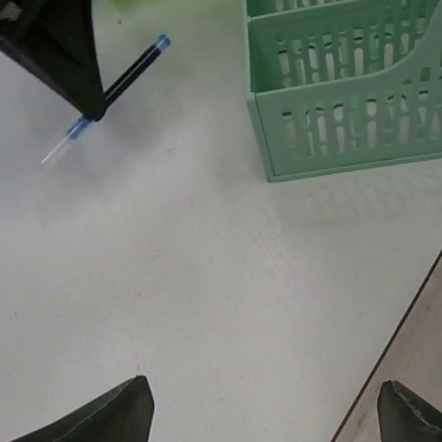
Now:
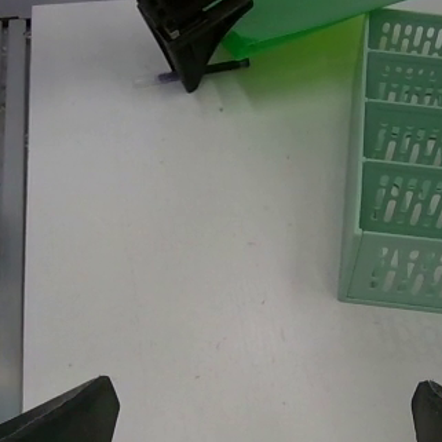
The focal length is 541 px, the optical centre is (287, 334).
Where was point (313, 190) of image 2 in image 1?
[227, 78]
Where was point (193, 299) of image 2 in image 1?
[122, 220]
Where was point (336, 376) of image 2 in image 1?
[277, 258]
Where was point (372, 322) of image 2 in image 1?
[306, 195]
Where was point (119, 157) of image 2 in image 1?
[28, 102]
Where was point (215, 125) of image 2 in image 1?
[117, 42]
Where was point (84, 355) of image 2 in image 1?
[28, 301]
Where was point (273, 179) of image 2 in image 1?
[184, 79]
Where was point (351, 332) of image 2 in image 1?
[286, 210]
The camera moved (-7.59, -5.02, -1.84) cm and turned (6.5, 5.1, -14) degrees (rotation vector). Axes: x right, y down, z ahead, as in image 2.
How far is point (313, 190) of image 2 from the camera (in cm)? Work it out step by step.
In image 1: (227, 78)
Lens distortion: small
With the camera's turn undone = (227, 78) rotated by (-6.5, -5.1, 14) degrees = (236, 135)
Parallax in x = 236 - 313 = -77 px
Pixels from centre = 236 - 287 = -51 px
Depth = (focal length * move right - pixels from centre * move ahead) / parallax = (541 * (-7.59) - (-51) * (-1.84)) / (-77) = (-4106.19 - 93.84) / (-77) = -4200.03 / (-77) = 54.5 cm
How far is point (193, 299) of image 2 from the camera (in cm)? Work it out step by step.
In image 1: (122, 220)
Lens distortion: small
With the camera's turn undone = (122, 220) rotated by (-6.5, -5.1, 14) degrees = (98, 238)
Parallax in x = 98 - 193 = -95 px
Pixels from centre = 98 - 287 = -189 px
Depth = (focal length * move right - pixels from centre * move ahead) / parallax = (541 * (-7.59) - (-189) * (-1.84)) / (-95) = (-4106.19 - 347.76) / (-95) = -4453.95 / (-95) = 46.9 cm
